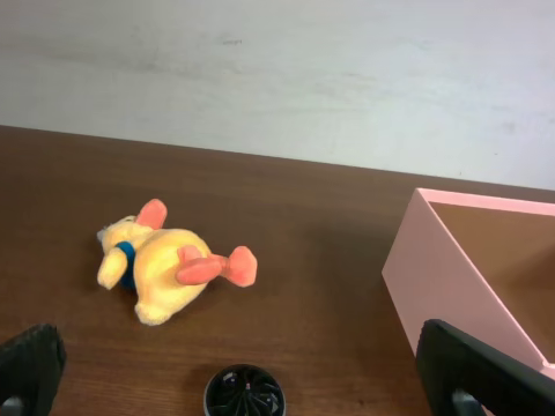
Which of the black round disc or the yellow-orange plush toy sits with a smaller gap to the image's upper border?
The yellow-orange plush toy.
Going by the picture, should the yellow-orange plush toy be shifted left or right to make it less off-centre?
Right.
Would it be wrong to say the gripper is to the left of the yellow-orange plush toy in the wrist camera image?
Yes.
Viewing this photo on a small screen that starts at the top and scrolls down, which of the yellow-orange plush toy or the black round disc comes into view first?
The yellow-orange plush toy.
